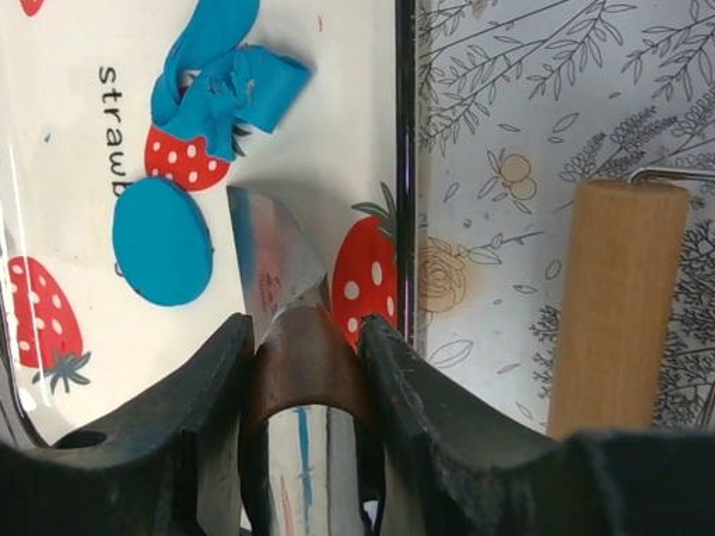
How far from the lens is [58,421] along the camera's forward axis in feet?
1.20

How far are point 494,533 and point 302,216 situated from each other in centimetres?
21.3

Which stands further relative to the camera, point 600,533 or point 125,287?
point 125,287

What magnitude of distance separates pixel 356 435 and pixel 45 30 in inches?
11.67

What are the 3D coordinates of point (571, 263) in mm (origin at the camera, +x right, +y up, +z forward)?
(65, 1, 191)

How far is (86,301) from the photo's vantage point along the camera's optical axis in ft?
1.09

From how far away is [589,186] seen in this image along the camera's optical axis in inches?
7.15

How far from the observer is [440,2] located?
0.689 feet

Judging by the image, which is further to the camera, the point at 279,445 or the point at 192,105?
the point at 192,105

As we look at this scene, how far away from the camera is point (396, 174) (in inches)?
8.92

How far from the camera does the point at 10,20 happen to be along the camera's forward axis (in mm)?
305

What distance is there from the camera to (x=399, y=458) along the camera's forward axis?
2.81 inches

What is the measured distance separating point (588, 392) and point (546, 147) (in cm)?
8.0

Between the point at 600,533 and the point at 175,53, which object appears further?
the point at 175,53

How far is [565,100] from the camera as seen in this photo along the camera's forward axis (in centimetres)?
20.1

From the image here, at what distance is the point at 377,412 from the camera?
10.4cm

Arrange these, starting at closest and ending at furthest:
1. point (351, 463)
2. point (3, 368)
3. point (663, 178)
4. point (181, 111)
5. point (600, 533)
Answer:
point (600, 533) → point (351, 463) → point (663, 178) → point (181, 111) → point (3, 368)

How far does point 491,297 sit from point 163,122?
16.0 cm

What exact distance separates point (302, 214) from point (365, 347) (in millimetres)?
140

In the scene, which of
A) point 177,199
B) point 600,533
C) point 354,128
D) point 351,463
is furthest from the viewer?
point 177,199

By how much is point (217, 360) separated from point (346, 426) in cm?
2.7

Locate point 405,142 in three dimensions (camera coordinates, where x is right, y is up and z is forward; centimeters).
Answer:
(1.7, 4.6, 22.3)

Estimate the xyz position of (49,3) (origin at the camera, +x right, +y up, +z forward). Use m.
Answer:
(-0.156, 0.134, 0.289)
